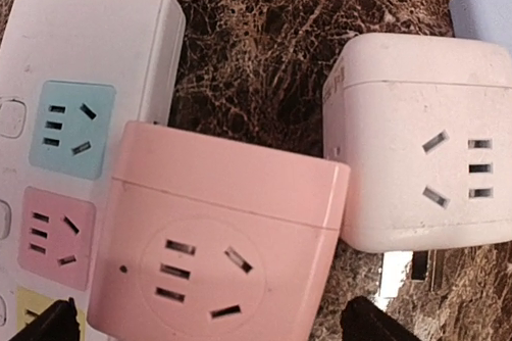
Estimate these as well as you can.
[request] Which side of the frame, left or right, would you cut away to lose the white power strip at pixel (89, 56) while keeping the white plug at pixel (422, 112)?
[reply] left
[request] To swap the places of the white plug and the white power strip, which way in the image must the white power strip move, right or left?
[reply] right
[request] Trimming the image upward from its lower edge, which of the white power strip or the white plug is the last to be trimmed off?
[reply] the white power strip
[request] Looking from the bottom of the picture upward, is the white power strip seen later than the white plug?
[reply] yes
[request] Assuming identical actual sizes, which would cover fewer pixels: the white plug or the white power strip?
[reply] the white power strip
[request] Suppose both were swapped for identical balls at the same spots. Which ball would appear tinier, the white plug or the white power strip?
[reply] the white power strip
